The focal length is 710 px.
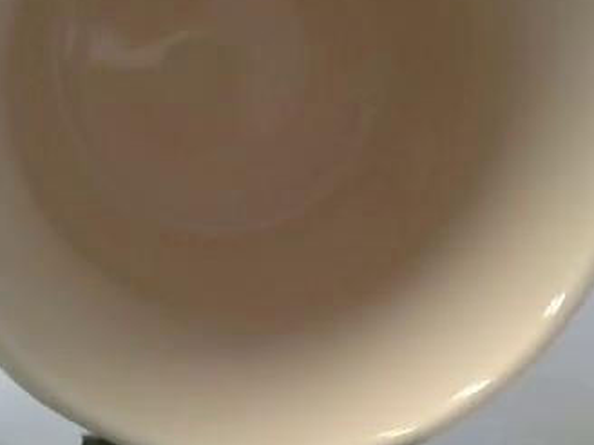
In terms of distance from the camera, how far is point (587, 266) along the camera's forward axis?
0.321 feet

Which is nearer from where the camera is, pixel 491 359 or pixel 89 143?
pixel 491 359

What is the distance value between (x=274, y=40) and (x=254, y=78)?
0.010 meters

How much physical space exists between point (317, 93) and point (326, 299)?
46 mm

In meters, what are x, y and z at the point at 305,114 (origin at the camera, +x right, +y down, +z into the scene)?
(0.002, -0.022, 0.149)

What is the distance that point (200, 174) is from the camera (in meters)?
0.150

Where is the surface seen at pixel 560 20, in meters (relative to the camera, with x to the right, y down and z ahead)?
(0.039, -0.030, 0.108)

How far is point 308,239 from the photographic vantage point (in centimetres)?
14.3

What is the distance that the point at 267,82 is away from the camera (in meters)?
0.150

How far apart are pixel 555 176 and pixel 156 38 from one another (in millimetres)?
85

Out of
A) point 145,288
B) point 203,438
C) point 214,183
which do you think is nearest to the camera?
point 203,438

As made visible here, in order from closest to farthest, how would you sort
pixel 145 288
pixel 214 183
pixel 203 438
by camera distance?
pixel 203 438, pixel 145 288, pixel 214 183

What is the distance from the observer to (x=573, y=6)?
105mm

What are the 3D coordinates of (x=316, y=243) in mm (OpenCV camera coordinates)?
(4, 4, 141)

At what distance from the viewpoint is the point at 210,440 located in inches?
3.56

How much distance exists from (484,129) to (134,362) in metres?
0.072

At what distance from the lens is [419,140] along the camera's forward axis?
0.141 m

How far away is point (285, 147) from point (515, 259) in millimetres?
58

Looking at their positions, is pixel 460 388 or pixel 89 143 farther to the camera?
pixel 89 143

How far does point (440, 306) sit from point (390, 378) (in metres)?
0.017

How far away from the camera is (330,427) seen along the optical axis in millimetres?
95

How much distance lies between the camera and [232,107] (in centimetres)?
14.9

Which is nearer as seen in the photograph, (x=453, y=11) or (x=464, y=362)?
(x=464, y=362)
